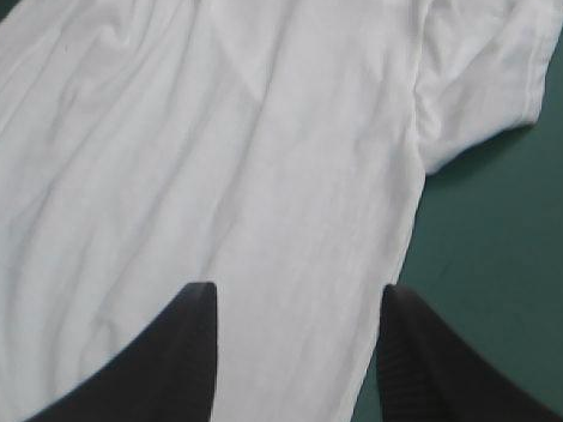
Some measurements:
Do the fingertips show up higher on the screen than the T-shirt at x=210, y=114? No.
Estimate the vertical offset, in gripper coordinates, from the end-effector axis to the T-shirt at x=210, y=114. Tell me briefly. It's 0.043 metres down in the gripper's frame.
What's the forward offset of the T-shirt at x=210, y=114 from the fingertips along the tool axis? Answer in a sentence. The forward offset of the T-shirt at x=210, y=114 from the gripper's fingertips along the gripper's pointing direction is 0.321 metres.
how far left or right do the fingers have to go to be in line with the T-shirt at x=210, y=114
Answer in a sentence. I need to move sideways to line up with the T-shirt at x=210, y=114, and the move is 0.062 metres left.
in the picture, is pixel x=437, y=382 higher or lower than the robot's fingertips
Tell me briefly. Pixel x=437, y=382 is lower in the picture.
